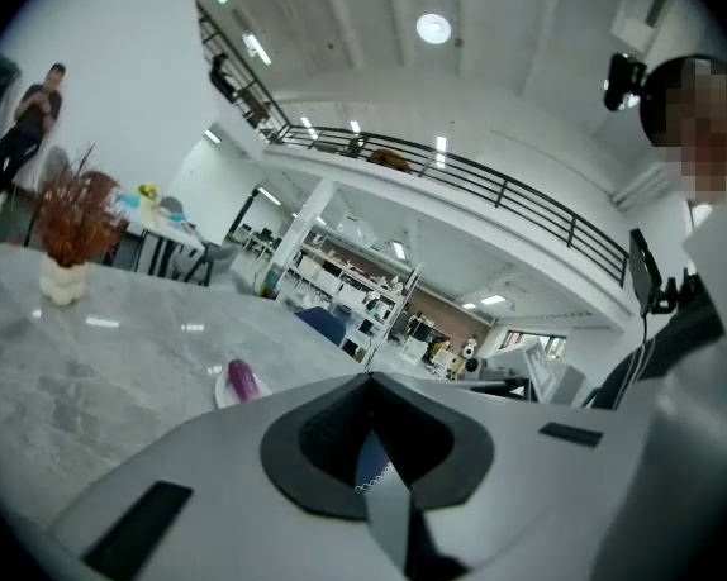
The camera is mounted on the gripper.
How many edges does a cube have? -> Twelve edges
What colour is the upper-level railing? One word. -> Black
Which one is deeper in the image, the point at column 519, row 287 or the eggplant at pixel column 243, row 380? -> The point at column 519, row 287 is the farther one.
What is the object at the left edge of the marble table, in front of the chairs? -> It is a white vase holding reddish-brown dried plants.
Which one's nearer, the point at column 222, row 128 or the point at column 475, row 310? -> Closer: the point at column 222, row 128
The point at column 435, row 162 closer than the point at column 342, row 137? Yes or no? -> Yes.
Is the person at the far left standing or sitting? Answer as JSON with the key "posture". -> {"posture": "standing"}
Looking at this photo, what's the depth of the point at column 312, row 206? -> Depth: 3.0 meters.
